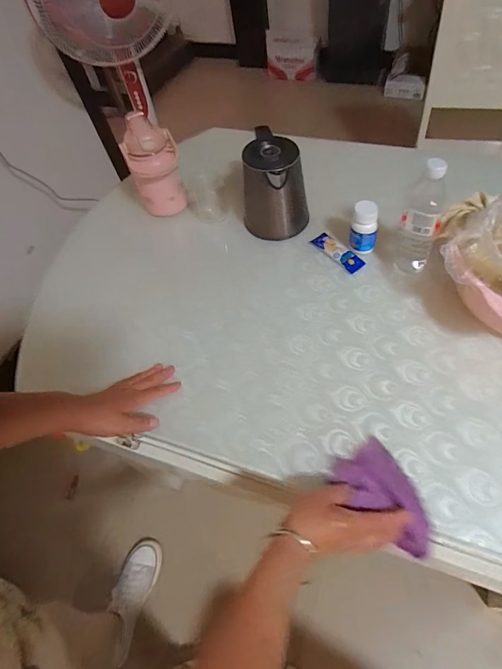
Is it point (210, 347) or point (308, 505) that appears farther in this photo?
point (210, 347)

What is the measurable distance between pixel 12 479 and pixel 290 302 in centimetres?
112.1

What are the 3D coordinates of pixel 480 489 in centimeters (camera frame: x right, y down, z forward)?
(30.3, 19.5, 51.6)

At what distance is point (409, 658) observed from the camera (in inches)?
40.16

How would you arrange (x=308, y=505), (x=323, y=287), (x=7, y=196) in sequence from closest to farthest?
(x=308, y=505) < (x=323, y=287) < (x=7, y=196)

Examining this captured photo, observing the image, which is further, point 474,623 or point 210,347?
point 474,623

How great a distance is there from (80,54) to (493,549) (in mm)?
1547

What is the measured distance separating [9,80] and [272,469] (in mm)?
1484

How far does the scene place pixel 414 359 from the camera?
24.16 inches

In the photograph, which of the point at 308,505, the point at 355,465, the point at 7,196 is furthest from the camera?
the point at 7,196

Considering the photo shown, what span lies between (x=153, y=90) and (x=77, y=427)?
255.3 centimetres

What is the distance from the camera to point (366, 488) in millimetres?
511

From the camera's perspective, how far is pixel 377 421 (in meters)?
0.579

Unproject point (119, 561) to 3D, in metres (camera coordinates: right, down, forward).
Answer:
(-0.378, 0.646, 1.308)

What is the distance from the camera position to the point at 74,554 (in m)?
1.314

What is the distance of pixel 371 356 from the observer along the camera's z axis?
0.628 m

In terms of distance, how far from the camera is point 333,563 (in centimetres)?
114.6

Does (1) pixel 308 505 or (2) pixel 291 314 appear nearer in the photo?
(1) pixel 308 505

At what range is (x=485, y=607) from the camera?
3.490 feet

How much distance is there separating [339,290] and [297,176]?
237 millimetres

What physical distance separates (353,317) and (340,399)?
154 millimetres

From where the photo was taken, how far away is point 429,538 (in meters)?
0.503

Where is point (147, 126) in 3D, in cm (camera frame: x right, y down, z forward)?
(-20.6, -42.2, 70.7)
